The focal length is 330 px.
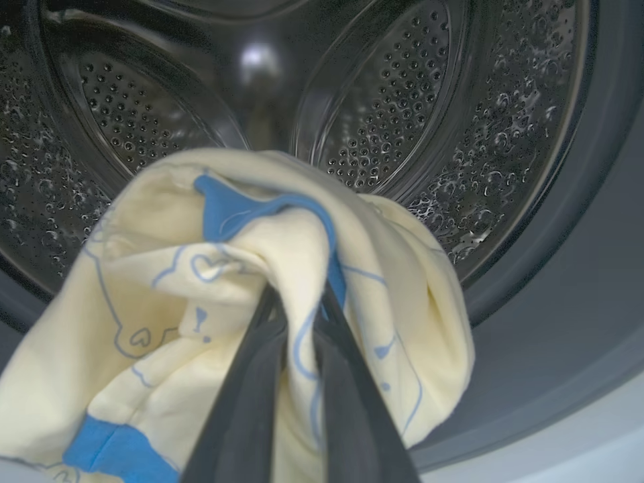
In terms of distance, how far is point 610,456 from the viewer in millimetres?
172

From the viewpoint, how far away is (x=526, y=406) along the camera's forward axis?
0.143 meters

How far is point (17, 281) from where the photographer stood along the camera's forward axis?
166 millimetres

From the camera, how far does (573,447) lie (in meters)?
0.172

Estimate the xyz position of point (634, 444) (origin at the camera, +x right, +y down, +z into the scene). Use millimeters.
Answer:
(154, 100, 165)

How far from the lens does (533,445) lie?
0.561 ft

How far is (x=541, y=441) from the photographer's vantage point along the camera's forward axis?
0.168m

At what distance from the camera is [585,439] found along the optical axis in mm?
167

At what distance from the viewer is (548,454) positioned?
0.176m

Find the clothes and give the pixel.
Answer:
[171, 288]
